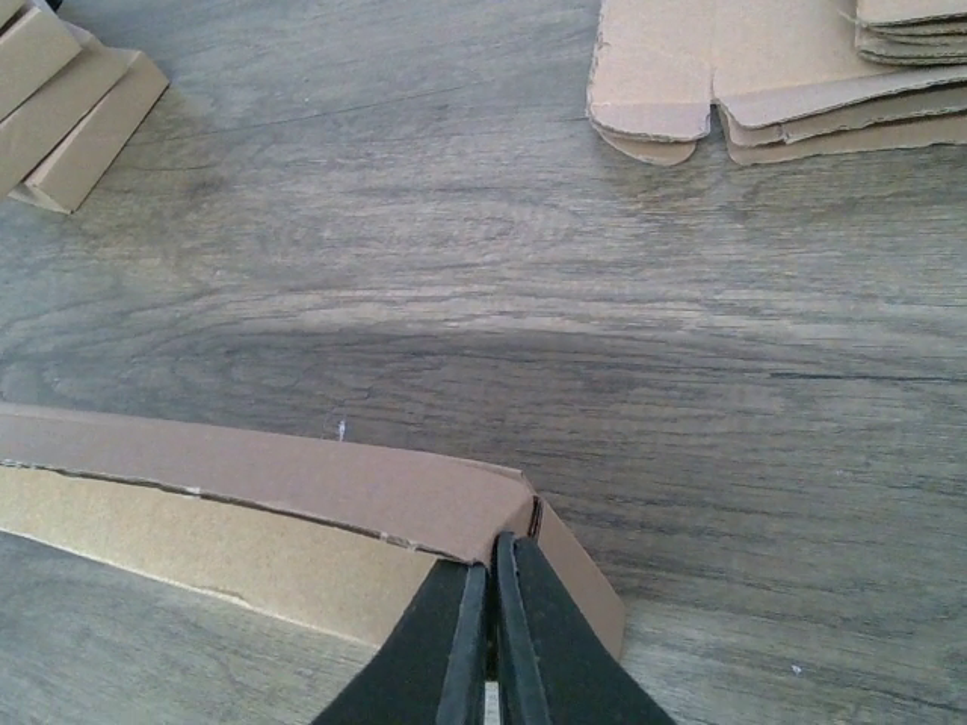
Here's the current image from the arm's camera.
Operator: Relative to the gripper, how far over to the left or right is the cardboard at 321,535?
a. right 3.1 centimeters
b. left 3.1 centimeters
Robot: b
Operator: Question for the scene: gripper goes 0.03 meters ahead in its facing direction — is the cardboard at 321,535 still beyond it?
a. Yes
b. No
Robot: b
